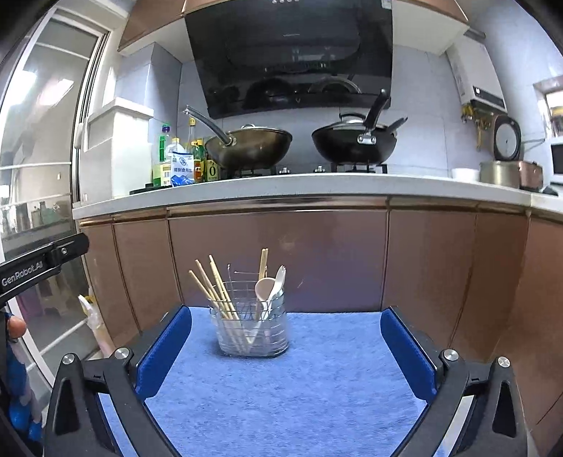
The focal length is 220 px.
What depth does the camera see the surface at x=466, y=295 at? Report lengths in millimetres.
around 474 millimetres

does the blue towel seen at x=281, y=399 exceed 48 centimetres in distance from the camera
no

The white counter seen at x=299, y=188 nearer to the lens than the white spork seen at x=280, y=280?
no

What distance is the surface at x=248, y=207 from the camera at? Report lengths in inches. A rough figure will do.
around 20 inches

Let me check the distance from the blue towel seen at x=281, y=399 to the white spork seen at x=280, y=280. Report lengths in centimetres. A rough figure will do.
around 20 centimetres

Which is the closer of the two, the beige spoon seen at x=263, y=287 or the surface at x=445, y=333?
the beige spoon seen at x=263, y=287

